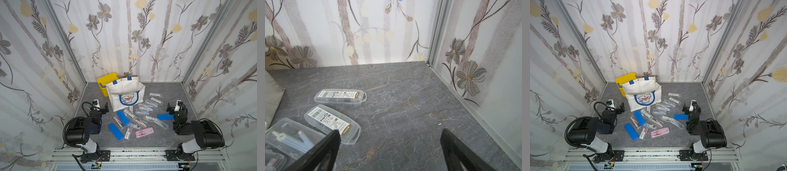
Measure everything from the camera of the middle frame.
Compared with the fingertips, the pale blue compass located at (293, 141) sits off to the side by 0.185 m to the left.
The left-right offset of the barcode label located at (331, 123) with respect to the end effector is 0.121 m to the left.
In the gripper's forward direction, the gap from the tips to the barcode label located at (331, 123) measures 0.089 m.
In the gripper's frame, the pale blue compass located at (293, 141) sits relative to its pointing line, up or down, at 0.101 m down.
